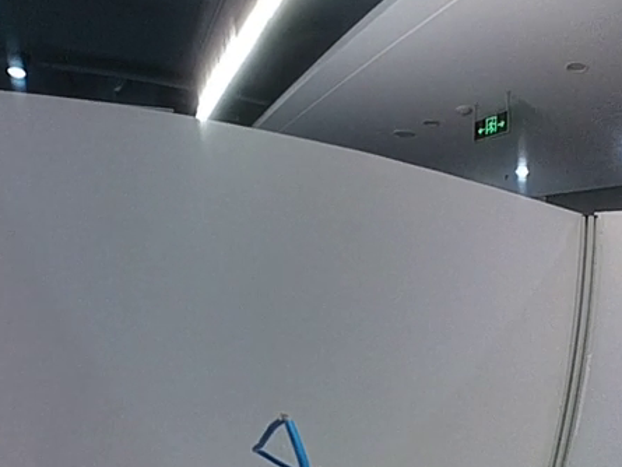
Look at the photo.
Looking at this photo, what's the depth of the spot at (407, 292) (millimetres)? Answer in JSON. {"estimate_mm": 753}
From the spot at (534, 119), how far is the spot at (379, 76) (millimetres)? Answer in JSON. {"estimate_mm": 1054}
Which has the lower depth value, the spot at (608, 48) or the spot at (379, 76)? Answer in JSON. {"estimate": "spot at (608, 48)"}
